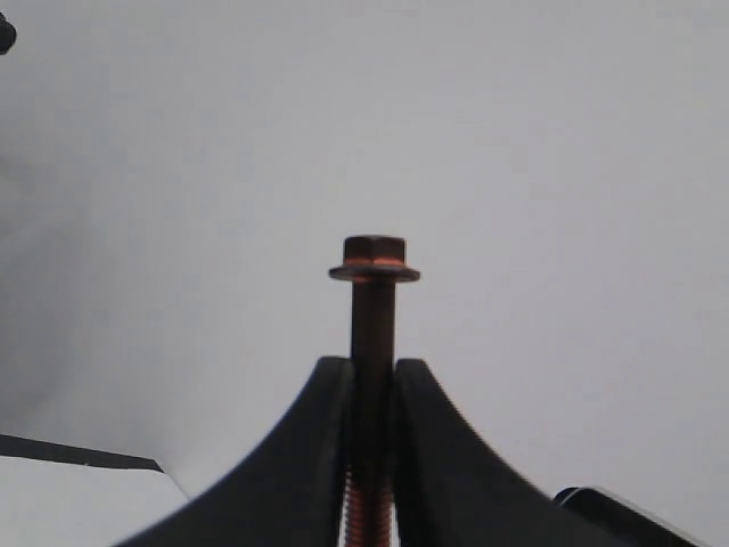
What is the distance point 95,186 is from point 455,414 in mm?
948

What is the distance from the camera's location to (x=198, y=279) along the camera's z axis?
861 millimetres

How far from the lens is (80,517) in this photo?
583 mm

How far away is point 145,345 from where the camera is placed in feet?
2.882

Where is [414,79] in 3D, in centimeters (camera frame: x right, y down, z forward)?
(6.7, -23.5, 77.9)

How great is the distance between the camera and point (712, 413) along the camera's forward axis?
0.604 metres

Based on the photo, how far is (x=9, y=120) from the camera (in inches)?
36.53

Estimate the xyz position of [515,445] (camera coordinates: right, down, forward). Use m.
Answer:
(0.171, 0.224, 0.647)

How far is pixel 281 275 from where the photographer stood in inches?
32.21

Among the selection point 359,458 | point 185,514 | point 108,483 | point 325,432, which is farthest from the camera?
point 108,483

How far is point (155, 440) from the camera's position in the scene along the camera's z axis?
0.834 m

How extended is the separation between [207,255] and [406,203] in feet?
1.053

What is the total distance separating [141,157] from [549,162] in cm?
61.1

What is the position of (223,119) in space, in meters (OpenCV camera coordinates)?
(-0.213, -0.196, 0.850)

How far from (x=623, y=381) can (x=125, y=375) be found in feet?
2.312

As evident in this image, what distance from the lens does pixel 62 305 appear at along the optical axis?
950 millimetres

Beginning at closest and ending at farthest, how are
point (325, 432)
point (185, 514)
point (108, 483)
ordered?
point (185, 514), point (325, 432), point (108, 483)

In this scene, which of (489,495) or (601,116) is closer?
(489,495)

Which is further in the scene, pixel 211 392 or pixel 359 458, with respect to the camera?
pixel 211 392

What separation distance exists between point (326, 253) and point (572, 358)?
35.2 cm

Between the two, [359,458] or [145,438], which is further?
[145,438]

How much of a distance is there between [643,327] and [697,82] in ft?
1.029

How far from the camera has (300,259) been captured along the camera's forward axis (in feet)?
2.665
